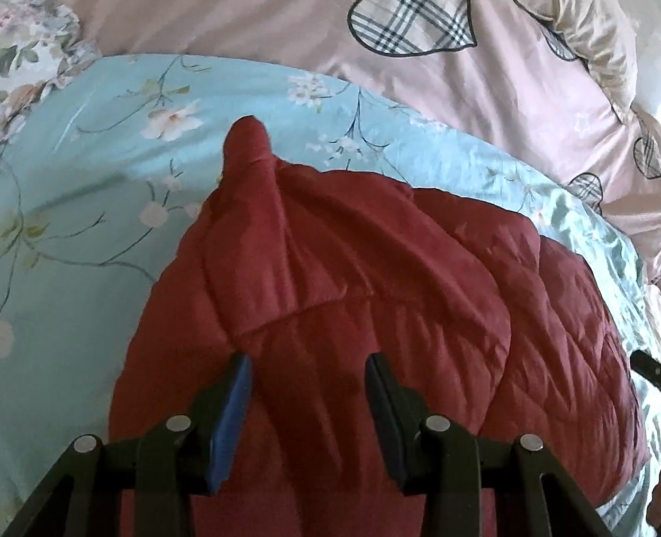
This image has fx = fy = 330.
Input: distance camera the spot at pixel column 481, row 243
Output: Maybe 234 millimetres.
Input: The spot at pixel column 202, row 177: less than 450 millimetres from camera? Reply YES or NO.
Output: YES
Input: distance from camera to the spot at pixel column 408, row 374?
Output: Approximately 144 millimetres.
Input: I need to know which is nearer the camera, the spot at pixel column 175, row 375 or the spot at pixel column 45, row 256.
Output: The nearer one is the spot at pixel column 175, row 375.
Input: i need the depth for the spot at pixel column 300, row 192
Output: Around 188 millimetres.
Input: Tell me the distance from the viewpoint to the spot at pixel column 296, row 202.
Output: 184 millimetres or so.
Input: Please determine how far apart the spot at pixel column 202, row 177 and the spot at pixel column 296, row 202 are.
Output: It comes to 164 millimetres.
